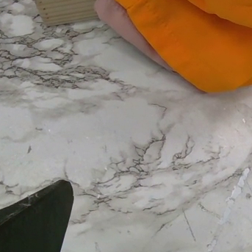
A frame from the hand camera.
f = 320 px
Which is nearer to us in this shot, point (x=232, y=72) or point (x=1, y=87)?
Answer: point (x=232, y=72)
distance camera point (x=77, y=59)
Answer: 315 millimeters
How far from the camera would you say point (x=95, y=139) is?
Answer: 298 millimeters
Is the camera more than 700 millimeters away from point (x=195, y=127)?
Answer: nope
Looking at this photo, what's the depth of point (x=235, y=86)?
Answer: 265 millimeters
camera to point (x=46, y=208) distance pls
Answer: 124 millimeters
